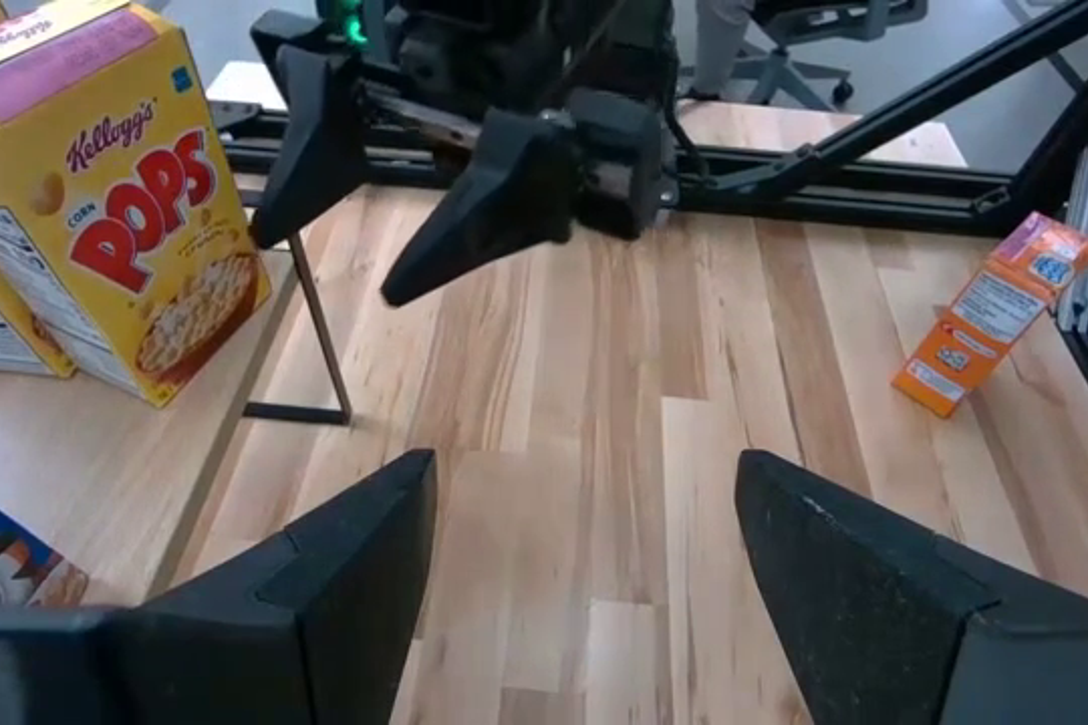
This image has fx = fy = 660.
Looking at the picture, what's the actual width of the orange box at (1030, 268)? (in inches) Something like 1.6 inches.
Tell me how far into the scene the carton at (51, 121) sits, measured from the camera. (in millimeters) Maybe 178 millimeters.
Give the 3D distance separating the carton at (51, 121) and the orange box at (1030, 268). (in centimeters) About 45.3 centimeters apart.
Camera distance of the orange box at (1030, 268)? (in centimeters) Somewhere near 36.5 centimeters.
